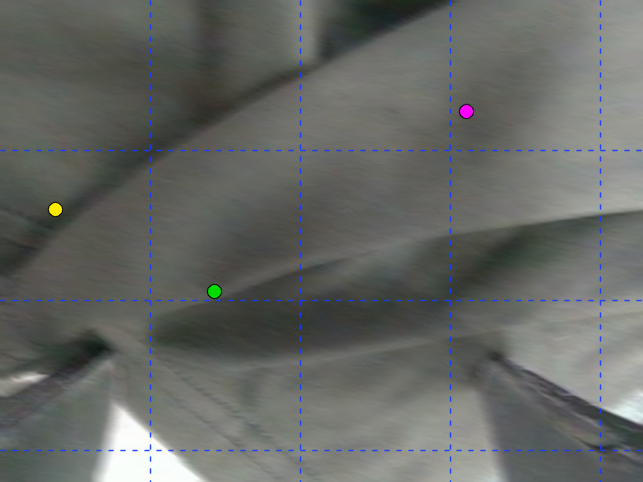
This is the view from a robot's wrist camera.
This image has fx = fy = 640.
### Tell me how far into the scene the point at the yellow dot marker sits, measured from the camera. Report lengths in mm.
116mm.

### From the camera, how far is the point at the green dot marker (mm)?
113mm.

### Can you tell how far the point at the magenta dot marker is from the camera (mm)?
102mm.

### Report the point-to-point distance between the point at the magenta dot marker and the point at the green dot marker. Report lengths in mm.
52mm.

